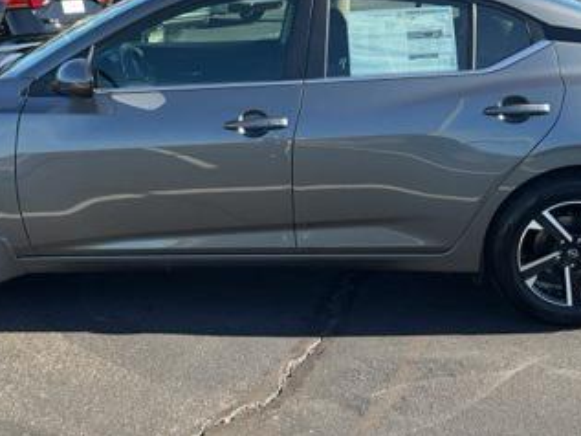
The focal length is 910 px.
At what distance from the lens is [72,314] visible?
428 cm

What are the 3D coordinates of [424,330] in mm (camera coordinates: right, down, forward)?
(598, 501, 4171)

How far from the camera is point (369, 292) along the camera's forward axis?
4573 millimetres

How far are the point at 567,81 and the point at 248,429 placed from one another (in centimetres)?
198

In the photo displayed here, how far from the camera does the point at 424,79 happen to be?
3.91 m

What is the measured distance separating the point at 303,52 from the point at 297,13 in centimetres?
19

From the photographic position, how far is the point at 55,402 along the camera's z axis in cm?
352

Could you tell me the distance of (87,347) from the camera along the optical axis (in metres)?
3.96

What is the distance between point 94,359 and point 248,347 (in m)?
0.66

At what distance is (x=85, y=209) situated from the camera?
13.0 ft

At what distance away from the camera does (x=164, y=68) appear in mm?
3963

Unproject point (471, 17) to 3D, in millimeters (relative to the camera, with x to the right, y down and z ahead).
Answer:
(801, -886, 3982)

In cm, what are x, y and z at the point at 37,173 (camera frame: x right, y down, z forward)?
(-110, -19, 390)

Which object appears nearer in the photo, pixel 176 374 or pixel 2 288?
pixel 176 374

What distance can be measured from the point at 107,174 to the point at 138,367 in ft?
2.69

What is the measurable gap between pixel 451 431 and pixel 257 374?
0.82 meters

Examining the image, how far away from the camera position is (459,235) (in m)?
4.02

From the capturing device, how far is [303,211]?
394 cm

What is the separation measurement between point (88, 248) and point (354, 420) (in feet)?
4.63

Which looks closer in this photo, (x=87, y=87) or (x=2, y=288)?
(x=87, y=87)

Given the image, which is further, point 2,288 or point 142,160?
point 2,288
